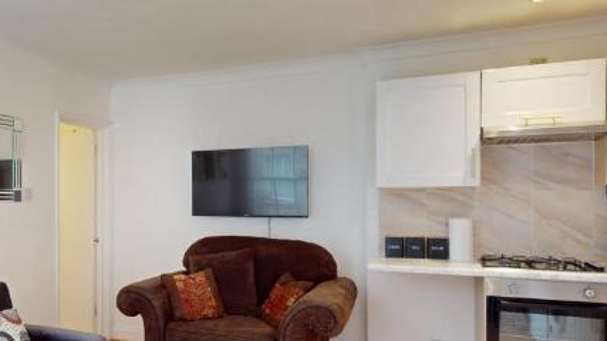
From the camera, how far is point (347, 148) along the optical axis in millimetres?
4544

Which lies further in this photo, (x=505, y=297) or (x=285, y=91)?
(x=285, y=91)

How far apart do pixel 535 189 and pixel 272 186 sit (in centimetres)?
172

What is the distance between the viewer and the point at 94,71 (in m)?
4.47

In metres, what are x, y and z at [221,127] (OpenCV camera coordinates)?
(-0.74, -0.36, 4.78)

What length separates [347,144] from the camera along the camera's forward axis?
4546 mm

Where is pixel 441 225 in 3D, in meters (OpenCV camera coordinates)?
(0.86, 0.39, 4.28)

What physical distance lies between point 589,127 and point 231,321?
2.35 meters

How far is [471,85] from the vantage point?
3940mm

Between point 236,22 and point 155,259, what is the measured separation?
2.32 meters

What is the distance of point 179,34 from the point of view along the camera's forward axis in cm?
368

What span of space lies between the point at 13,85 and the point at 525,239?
11.7 ft

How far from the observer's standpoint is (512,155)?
4.22m

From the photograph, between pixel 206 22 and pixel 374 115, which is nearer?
pixel 206 22

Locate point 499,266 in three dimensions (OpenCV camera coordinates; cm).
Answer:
(108, 59, 378)

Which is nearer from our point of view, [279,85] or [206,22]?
[206,22]

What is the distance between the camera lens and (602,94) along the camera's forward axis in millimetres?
3831

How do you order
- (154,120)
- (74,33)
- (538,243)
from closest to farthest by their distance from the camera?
(74,33) → (538,243) → (154,120)

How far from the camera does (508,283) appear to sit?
11.8ft

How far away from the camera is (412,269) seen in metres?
3.72

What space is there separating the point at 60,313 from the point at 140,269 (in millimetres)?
830

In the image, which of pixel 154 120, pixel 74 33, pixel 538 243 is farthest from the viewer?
pixel 154 120

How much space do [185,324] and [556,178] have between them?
100.0 inches
